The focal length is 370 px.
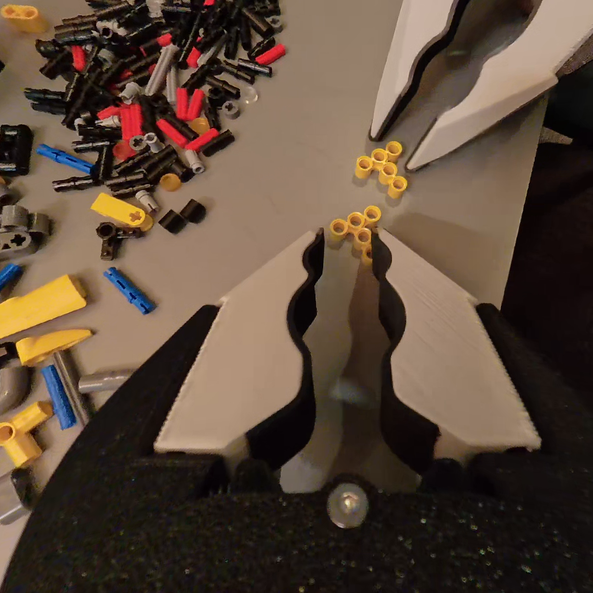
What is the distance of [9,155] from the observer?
169 millimetres

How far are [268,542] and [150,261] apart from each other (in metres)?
0.13

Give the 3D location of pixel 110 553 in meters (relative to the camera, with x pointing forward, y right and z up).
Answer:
(0.057, -0.024, -0.034)

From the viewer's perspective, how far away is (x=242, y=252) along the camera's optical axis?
16.3cm

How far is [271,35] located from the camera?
0.18 m

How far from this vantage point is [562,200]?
0.22 m

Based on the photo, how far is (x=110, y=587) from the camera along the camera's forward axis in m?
0.05

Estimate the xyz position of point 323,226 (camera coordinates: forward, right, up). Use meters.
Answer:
(0.163, 0.014, 0.032)

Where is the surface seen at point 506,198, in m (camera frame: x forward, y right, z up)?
(0.160, 0.102, 0.048)

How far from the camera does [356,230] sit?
155 mm

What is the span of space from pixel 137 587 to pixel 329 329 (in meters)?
0.11

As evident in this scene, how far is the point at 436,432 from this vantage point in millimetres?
65

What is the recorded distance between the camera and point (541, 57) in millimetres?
113

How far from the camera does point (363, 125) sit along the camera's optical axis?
17.2cm
